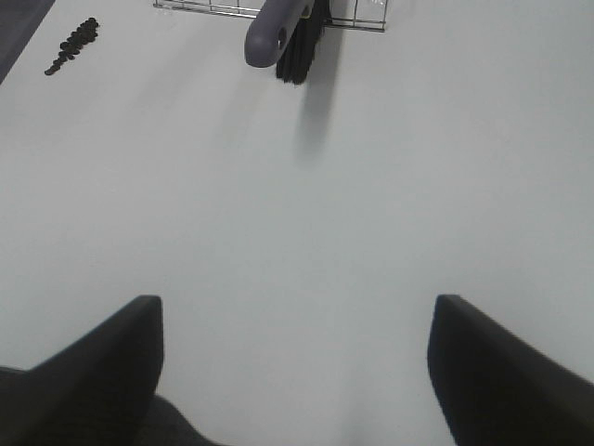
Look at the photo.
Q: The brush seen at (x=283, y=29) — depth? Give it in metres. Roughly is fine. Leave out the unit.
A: 0.37
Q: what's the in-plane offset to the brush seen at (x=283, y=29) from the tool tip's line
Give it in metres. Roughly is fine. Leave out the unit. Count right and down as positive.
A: (0.00, -0.07)
